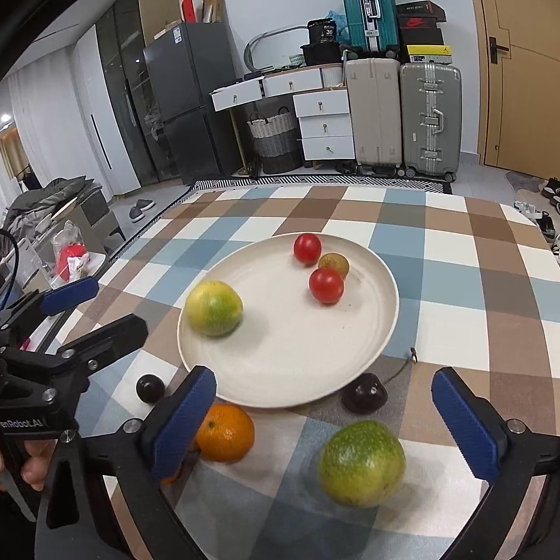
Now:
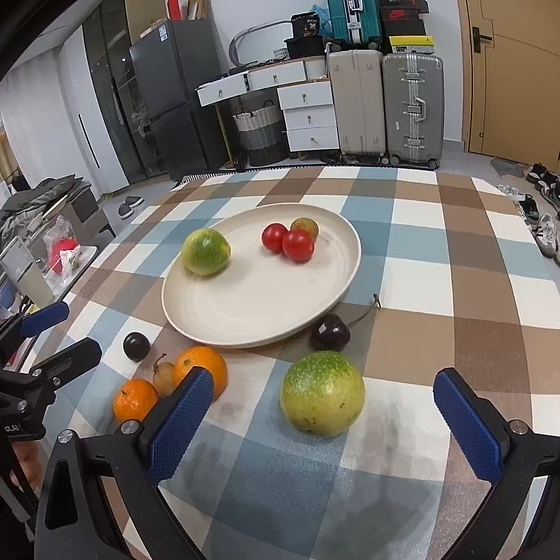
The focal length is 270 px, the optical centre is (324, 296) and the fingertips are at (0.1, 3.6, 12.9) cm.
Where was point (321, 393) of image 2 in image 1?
[366, 476]
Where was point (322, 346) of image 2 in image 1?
[357, 409]
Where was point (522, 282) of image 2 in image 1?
[555, 329]
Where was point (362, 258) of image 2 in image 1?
[400, 307]
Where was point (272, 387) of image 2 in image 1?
[304, 448]
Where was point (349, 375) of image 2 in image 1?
[393, 454]
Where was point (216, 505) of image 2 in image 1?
out of view
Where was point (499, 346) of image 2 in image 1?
[531, 403]
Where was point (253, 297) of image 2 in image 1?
[278, 343]
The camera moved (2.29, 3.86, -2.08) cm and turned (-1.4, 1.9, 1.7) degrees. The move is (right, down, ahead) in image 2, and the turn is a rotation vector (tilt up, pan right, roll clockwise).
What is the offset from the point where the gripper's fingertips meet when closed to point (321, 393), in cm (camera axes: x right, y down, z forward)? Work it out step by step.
Same point in image 1: (366, 476)
Lens distortion: too large to triangulate
Depth ≈ 14.3 cm
Right of the camera ≈ -0.2 cm
Down from the camera ≈ 5.4 cm
Offset = (right, down, depth) − fingertips = (-0.2, 5.4, 14.3) − (0.1, 3.6, 12.9) = (-0.3, 1.8, 1.4) cm
Would the fingertips close on that exact spot? no
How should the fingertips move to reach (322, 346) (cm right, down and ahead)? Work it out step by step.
Same point in image 1: (357, 409)
Lens distortion: too large to triangulate
Depth ≈ 21.2 cm
Right of the camera ≈ -0.2 cm
Down from the camera ≈ 4.1 cm
Offset = (right, down, depth) − fingertips = (-0.2, 4.1, 21.2) − (0.1, 3.6, 12.9) = (-0.3, 0.5, 8.3) cm
Would the fingertips close on that exact spot? no
